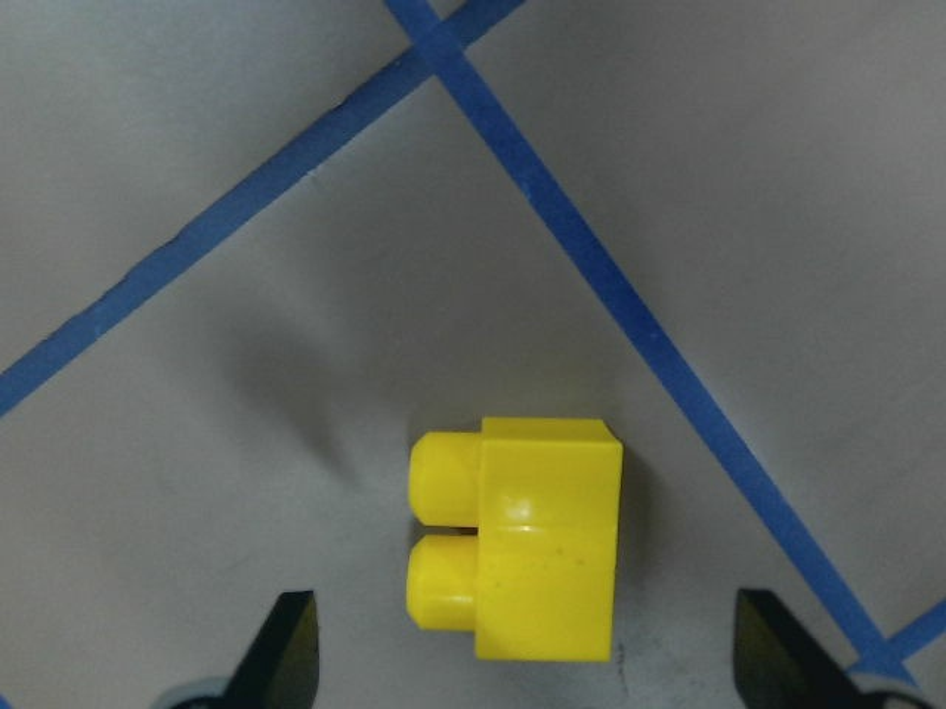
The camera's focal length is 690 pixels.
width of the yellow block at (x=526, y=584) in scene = 55 millimeters
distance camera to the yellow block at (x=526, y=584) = 187 millimeters
